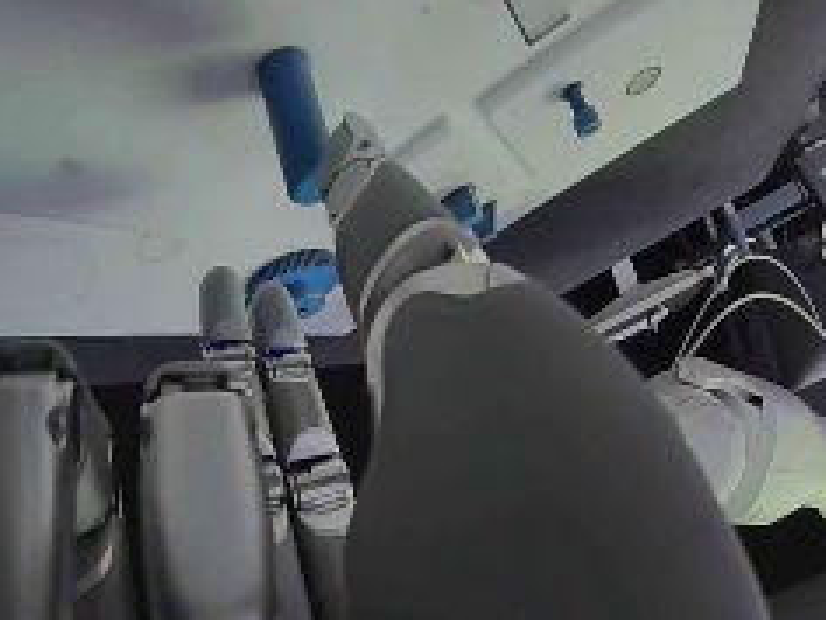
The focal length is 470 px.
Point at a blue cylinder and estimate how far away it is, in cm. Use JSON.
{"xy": [288, 78], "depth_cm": 13.0}
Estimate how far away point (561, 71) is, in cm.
20.1
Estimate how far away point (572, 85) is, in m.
0.211
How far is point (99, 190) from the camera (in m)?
0.158
